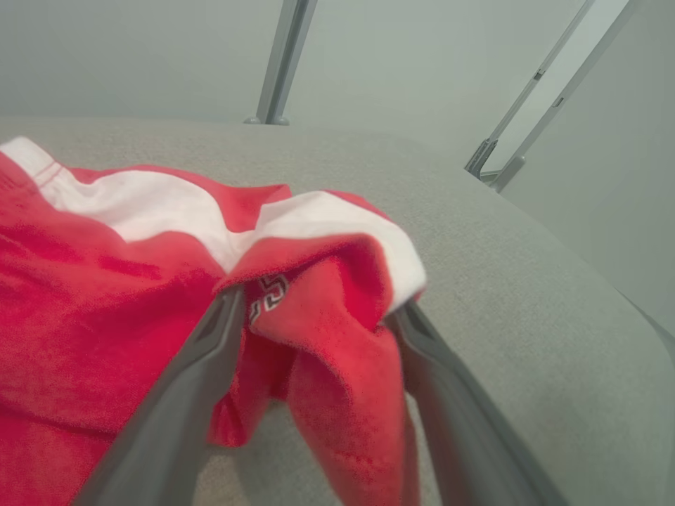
**Question:** Compute the depth of pixel (196, 257) in camera coordinates.
(A) 18.5 inches (B) 3.4 inches (C) 10.5 inches (D) 6.0 inches
**Answer:** D

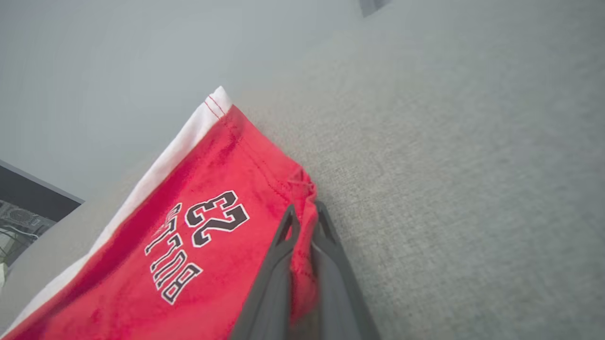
**Question:** Compute the depth of pixel (54, 38) in camera coordinates.
(A) 34.5 inches (B) 16.2 inches (C) 7.6 inches (D) 73.4 inches
**Answer:** B

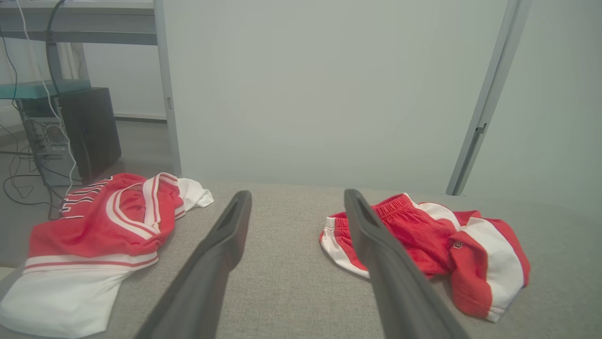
**Question:** Compute the depth of pixel (447, 234) in camera coordinates.
(A) 10.9 inches (B) 18.3 inches
**Answer:** A

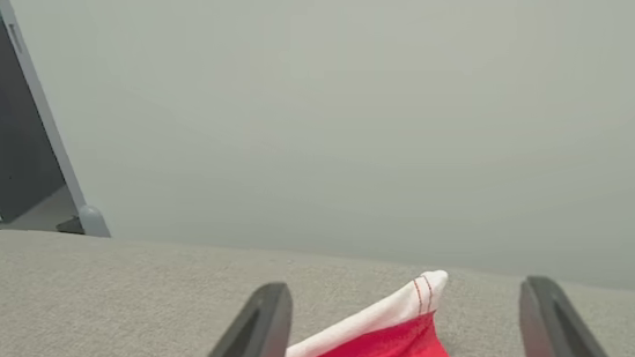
**Question:** Compute the depth of pixel (525, 260) in camera coordinates.
(A) 24.0 inches (B) 3.1 inches (C) 6.2 inches (D) 12.2 inches
**Answer:** A

